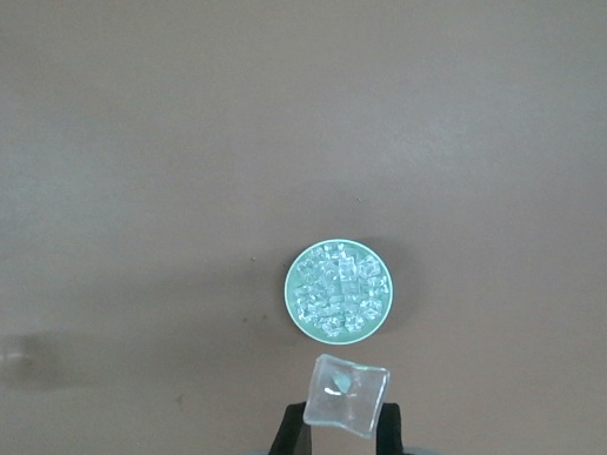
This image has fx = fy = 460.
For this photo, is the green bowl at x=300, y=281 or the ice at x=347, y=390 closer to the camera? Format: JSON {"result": "ice"}
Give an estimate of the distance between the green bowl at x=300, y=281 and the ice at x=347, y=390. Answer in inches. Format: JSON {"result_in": 16.4}
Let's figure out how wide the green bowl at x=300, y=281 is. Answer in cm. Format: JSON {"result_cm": 13.4}
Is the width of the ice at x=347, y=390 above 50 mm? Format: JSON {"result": false}
